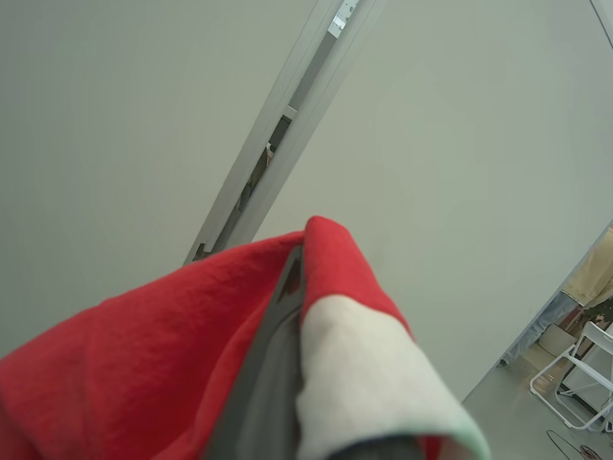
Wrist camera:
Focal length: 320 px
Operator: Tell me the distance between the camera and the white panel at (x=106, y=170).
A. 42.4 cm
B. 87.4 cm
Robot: A
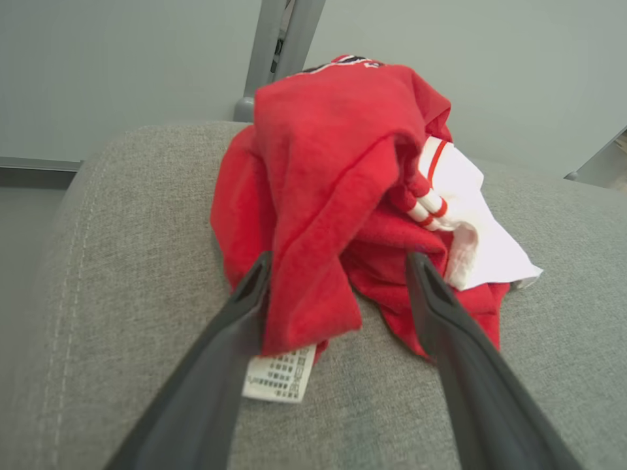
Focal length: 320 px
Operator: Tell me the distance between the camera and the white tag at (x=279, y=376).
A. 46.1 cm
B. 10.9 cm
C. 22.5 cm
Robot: B
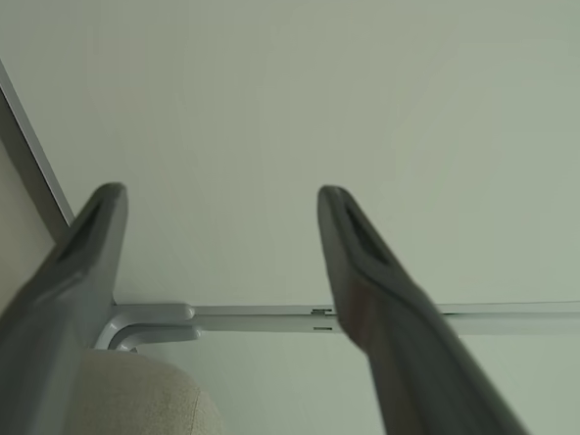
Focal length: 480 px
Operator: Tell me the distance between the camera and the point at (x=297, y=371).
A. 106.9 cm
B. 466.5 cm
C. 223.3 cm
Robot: A
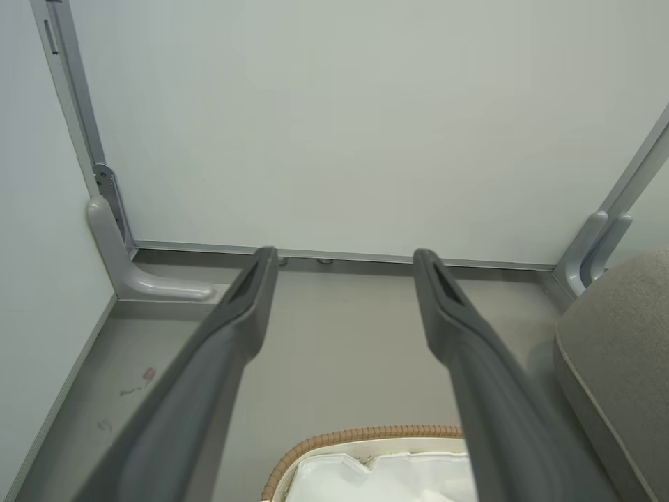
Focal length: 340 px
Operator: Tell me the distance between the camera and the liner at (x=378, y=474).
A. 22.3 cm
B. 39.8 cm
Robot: B
